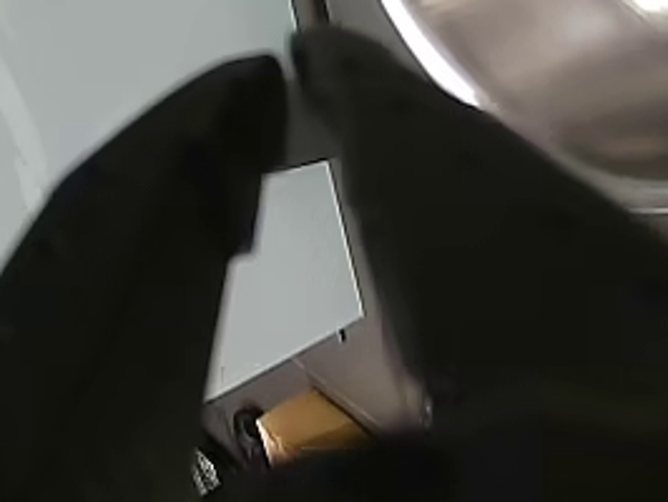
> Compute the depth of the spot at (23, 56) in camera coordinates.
Roughly 54.9 cm
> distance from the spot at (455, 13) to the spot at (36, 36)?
Roughly 25.9 cm
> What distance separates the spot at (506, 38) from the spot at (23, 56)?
Roughly 27.9 cm
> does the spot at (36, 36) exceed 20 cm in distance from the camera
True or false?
True
